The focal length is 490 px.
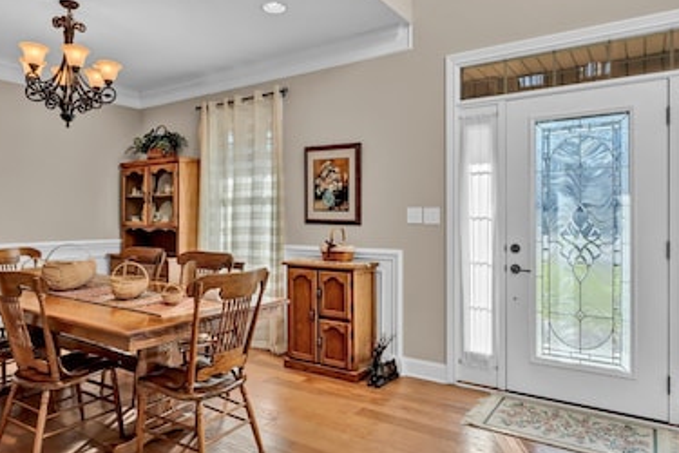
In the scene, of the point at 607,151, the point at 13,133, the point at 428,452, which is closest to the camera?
the point at 428,452

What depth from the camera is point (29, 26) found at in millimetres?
3588

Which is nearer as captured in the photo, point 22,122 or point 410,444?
point 410,444

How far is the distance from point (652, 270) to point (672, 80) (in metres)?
1.10

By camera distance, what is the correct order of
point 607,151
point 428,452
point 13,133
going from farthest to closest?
point 13,133
point 607,151
point 428,452

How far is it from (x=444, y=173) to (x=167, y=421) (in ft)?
7.99

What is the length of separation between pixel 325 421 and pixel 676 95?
9.10ft

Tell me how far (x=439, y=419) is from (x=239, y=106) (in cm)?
324

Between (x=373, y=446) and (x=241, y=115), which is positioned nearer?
(x=373, y=446)

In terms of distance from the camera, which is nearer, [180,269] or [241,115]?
[180,269]

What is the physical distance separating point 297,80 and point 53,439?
3.24m

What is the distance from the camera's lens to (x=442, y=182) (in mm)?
3658

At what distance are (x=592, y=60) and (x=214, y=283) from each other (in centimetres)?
268

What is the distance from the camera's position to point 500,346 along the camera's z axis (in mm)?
3466

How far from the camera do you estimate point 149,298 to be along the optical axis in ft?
8.72

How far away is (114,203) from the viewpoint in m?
5.48

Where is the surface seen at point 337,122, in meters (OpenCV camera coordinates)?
(-0.02, -0.89, 4.16)

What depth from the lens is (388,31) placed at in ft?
12.6

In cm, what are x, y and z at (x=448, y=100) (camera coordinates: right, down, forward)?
(78, -92, 361)

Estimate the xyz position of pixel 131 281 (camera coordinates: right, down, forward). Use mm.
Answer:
(-1118, 293, 2604)

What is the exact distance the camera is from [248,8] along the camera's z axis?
3362mm

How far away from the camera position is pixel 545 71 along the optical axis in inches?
129

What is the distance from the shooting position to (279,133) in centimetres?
441
